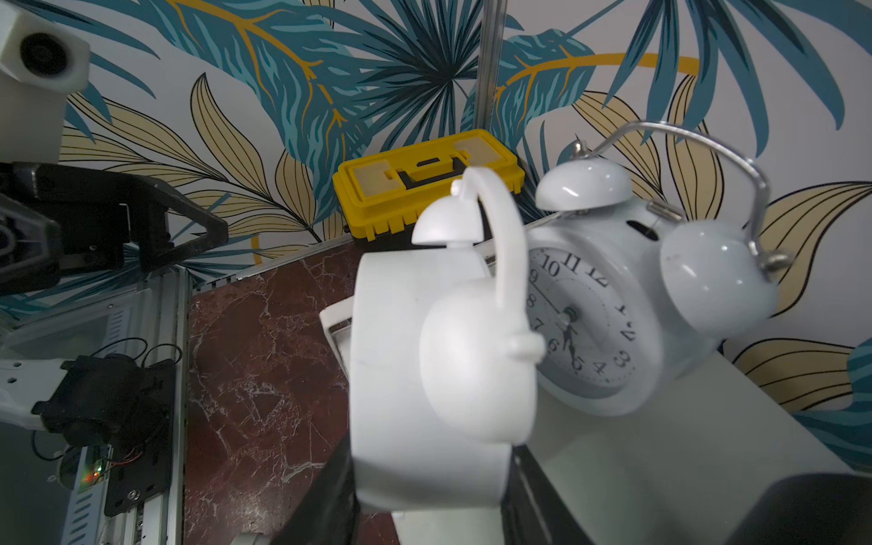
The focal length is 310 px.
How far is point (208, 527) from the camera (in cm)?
39.5
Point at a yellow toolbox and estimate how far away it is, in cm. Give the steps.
Location: (388, 184)
Edge pixels: (341, 206), (510, 152)
Size in the image = √((510 − 341)² + (206 − 152)²) = 177 px
Physical size ≈ 34.4 cm
Distance from the camera = focal length × physical size / size in the image = 310 × 34.4 / 177 = 60.2 cm
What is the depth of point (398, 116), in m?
0.66
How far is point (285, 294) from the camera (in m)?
0.62
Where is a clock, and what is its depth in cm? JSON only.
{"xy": [646, 284], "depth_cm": 10.0}
